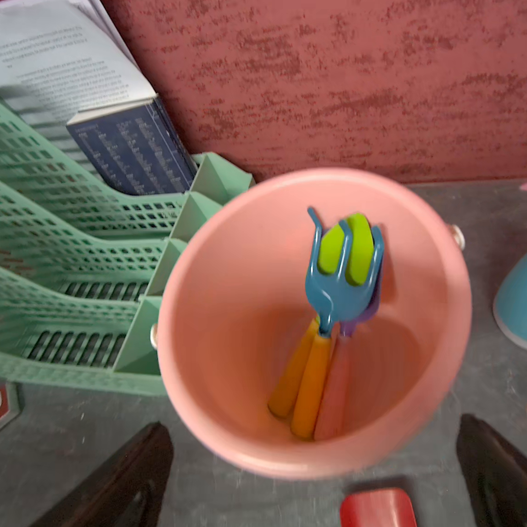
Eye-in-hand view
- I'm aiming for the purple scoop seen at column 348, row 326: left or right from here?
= right
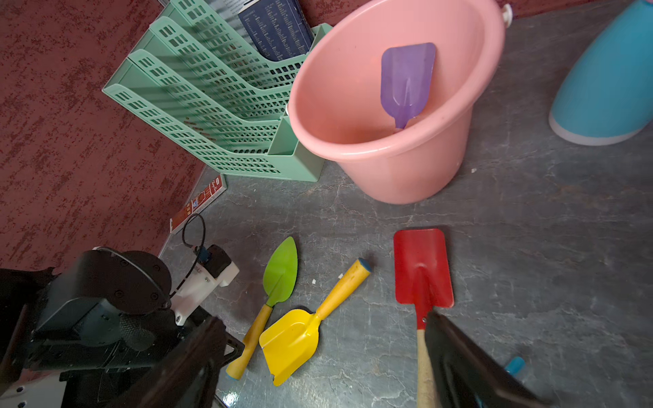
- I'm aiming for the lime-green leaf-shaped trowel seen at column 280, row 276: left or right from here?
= left
